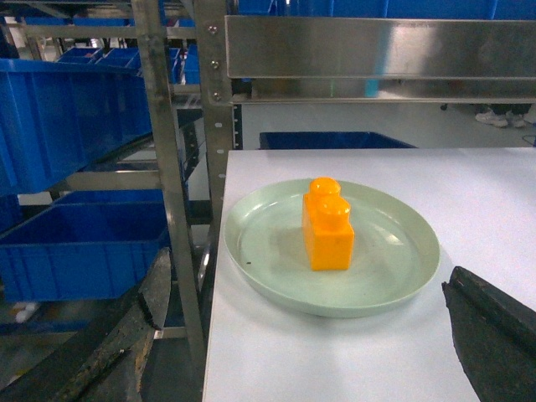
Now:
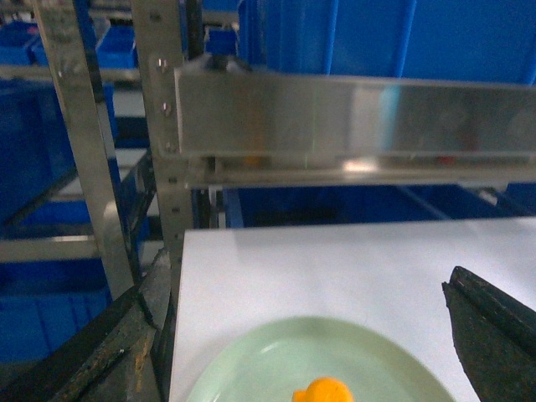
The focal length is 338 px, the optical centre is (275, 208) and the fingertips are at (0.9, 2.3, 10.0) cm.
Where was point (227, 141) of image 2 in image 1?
[261, 67]
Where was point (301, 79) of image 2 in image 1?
[314, 18]
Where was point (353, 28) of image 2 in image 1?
out of view
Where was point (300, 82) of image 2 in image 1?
[313, 20]
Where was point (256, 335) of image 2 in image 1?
[281, 186]
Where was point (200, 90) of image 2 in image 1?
[241, 28]
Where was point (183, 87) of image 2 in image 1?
[230, 27]
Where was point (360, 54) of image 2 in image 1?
[353, 5]
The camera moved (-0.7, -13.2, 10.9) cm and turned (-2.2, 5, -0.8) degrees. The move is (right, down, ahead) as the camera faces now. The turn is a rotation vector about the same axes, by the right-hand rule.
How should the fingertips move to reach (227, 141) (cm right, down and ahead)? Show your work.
Match in image 1: (261, 67)
Lens distortion: small
Corrected for the turn = (261, 67) rotated by (2.2, -5, 0.8) degrees = (233, 50)
Parallax in y = 50 - 141 = -91 px
Pixels from centre = 50 - 208 = -158 px
Depth = (focal length * move down - pixels from centre * move ahead) / parallax = (338 * (-13.2) - (-158) * 10.9) / (-91) = (-4461.6 - (-1722.2)) / (-91) = -2739.4 / (-91) = 30.1 cm
Right of the camera = (x - centre x) * depth / focal length = (227 - 275) * 30.1 / 338 = -4.3 cm
Down from the camera = (y - centre y) * depth / focal length = (141 - 208) * 30.1 / 338 = -6.0 cm
From the fingertips = (right, down, depth) - fingertips = (-4.3, -6.0, 30.1) - (0.9, 2.3, 10.0) = (-5.2, -8.3, 20.1) cm
Would the fingertips close on that exact spot? no
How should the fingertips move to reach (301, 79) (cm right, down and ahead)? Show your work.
Match in image 1: (314, 18)
Lens distortion: small
Corrected for the turn = (314, 18) rotated by (2.2, -5, 0.8) degrees = (288, 2)
Parallax in y = 2 - 79 = -77 px
Pixels from centre = 2 - 208 = -206 px
Depth = (focal length * move down - pixels from centre * move ahead) / parallax = (338 * (-13.2) - (-206) * 10.9) / (-77) = (-4461.6 - (-2245.4)) / (-77) = -2216.2 / (-77) = 28.8 cm
Right of the camera ~ 2.3 cm
Down from the camera ~ -11.1 cm
From the fingertips = (right, down, depth) - fingertips = (2.3, -11.1, 28.8) - (0.9, 2.3, 10.0) = (1.4, -13.4, 18.8) cm
Would the fingertips close on that exact spot? no
